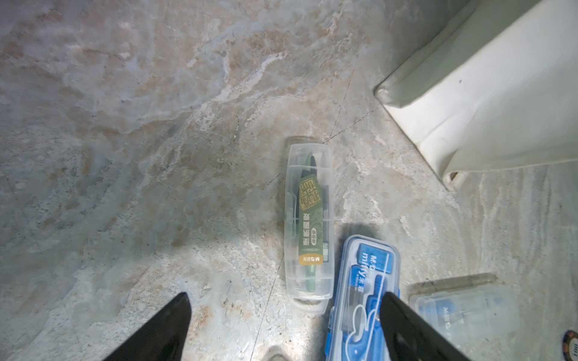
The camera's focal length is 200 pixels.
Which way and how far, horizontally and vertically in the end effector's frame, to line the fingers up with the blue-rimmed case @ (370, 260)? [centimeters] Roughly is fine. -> right 8 cm / down 5 cm
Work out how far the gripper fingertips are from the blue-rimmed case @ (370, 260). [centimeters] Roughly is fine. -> 12 cm
